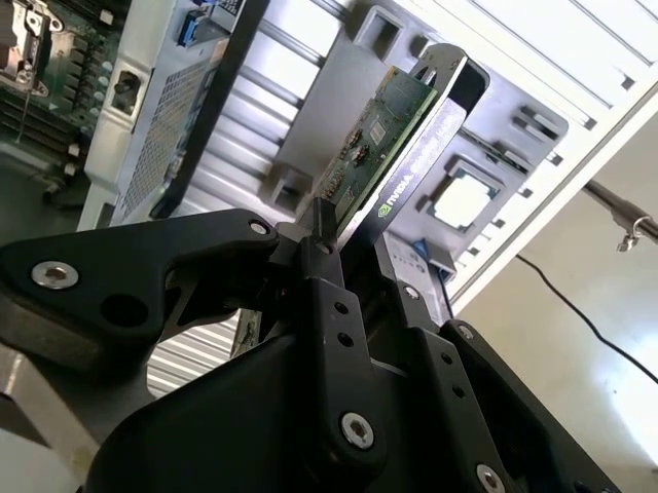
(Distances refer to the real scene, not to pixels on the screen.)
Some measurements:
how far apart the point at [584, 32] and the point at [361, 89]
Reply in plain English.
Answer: Approximately 18 centimetres.
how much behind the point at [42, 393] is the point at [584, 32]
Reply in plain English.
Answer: The point at [584, 32] sits 26 centimetres further back.
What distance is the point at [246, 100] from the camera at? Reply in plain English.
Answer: That's 36 centimetres.
